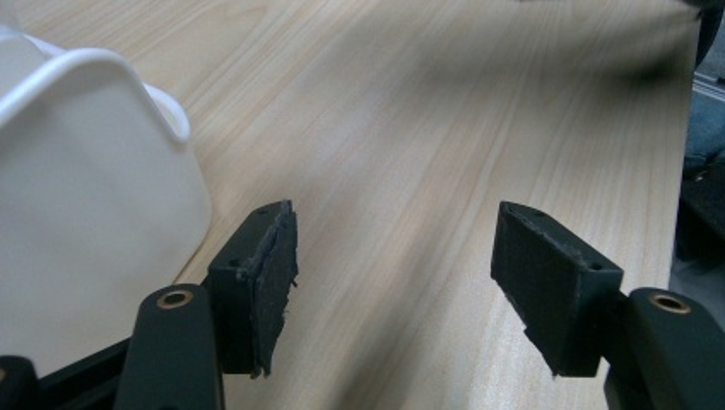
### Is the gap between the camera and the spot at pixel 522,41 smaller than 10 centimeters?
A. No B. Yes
A.

